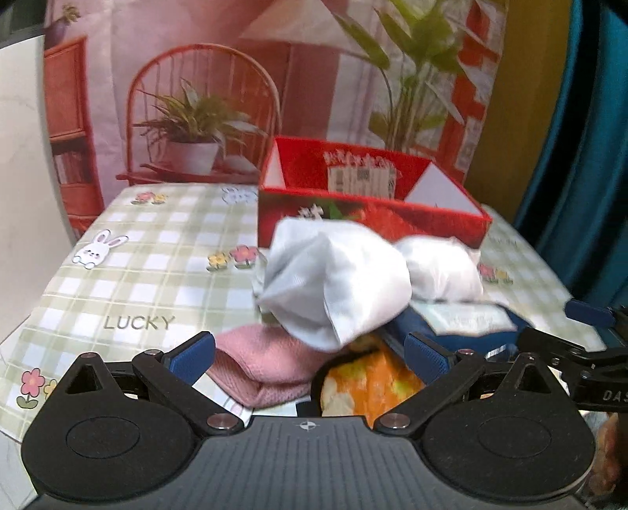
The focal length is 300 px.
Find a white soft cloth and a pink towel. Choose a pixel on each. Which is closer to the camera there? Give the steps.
White soft cloth: at (334, 282), depth ≈ 21.8 cm
Pink towel: at (262, 367), depth ≈ 25.6 cm
Comparison: 21.8 < 25.6
Closer: white soft cloth
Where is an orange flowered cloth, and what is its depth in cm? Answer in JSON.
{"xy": [369, 385], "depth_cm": 23.2}
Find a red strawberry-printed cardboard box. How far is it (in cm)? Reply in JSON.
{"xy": [454, 215], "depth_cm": 33.2}
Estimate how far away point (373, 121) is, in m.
0.617
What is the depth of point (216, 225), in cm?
47.4
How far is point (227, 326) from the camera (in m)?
0.324
